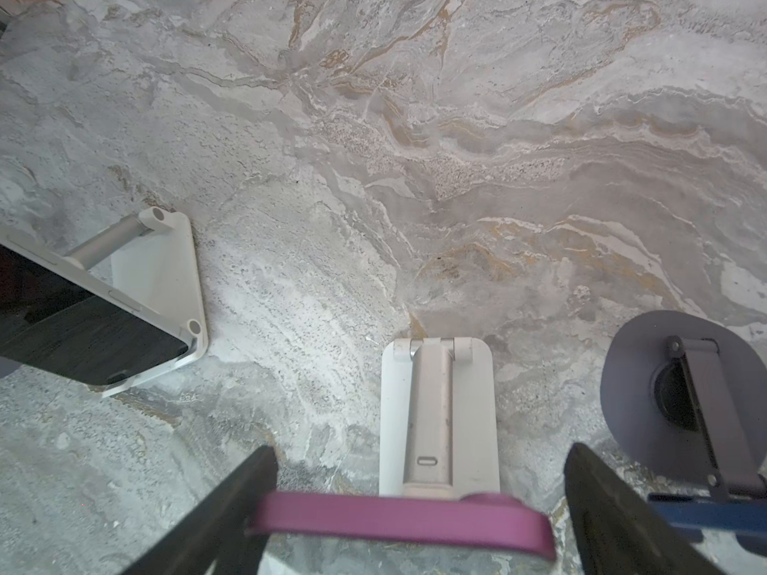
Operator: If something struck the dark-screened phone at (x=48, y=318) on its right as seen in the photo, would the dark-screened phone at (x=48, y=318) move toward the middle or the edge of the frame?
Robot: The edge.
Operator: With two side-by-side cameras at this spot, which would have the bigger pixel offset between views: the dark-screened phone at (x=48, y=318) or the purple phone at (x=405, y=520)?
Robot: The purple phone.
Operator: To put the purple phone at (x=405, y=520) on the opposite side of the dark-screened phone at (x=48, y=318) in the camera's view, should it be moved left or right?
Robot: Left.
